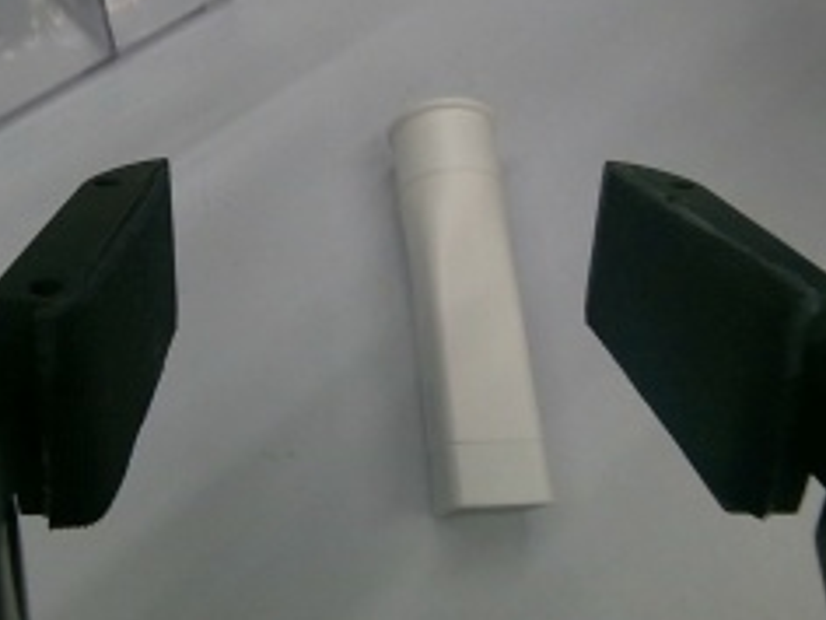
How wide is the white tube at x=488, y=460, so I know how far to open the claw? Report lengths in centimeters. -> About 2.1 cm
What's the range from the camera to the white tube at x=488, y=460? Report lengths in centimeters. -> About 14.4 cm
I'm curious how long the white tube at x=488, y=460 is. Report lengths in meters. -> About 0.088 m
